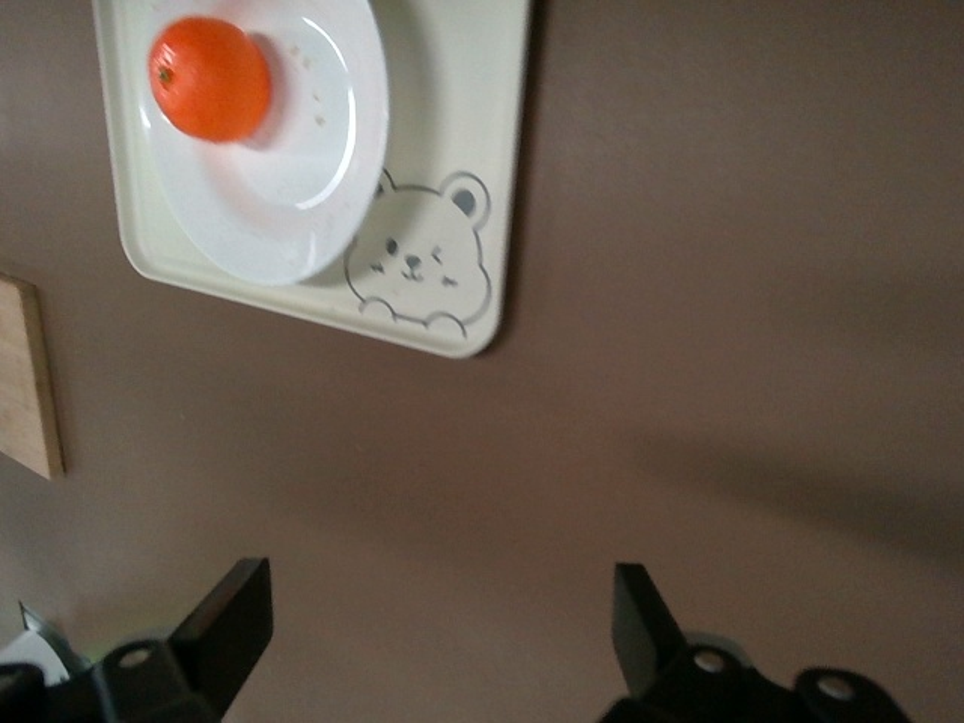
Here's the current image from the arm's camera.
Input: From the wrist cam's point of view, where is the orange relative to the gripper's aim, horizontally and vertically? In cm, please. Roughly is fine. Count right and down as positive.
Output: [-16, -22]
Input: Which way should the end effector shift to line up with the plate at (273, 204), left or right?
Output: left
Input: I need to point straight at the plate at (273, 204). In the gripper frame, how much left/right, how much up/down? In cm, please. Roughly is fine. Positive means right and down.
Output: [-14, -15]
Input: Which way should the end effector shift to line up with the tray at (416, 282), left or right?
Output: left
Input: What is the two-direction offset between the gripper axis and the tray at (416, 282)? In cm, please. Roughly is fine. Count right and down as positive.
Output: [-3, -9]
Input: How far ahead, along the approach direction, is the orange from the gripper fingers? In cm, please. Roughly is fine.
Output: 22
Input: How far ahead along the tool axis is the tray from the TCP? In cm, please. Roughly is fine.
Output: 23
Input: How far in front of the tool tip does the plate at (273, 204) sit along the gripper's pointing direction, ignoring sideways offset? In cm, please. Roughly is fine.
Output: 29
